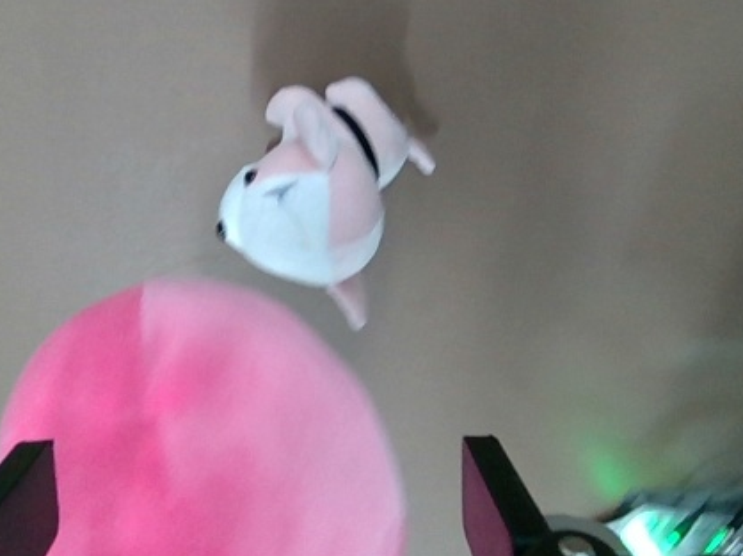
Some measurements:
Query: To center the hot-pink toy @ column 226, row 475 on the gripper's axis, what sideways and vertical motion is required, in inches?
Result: 0.4 in left, 0.8 in down
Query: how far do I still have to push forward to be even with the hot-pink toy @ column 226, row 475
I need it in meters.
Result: 0.026 m
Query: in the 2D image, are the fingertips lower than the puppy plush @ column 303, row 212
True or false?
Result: True
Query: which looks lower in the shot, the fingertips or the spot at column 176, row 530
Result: The spot at column 176, row 530
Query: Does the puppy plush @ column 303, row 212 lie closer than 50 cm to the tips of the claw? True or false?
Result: True
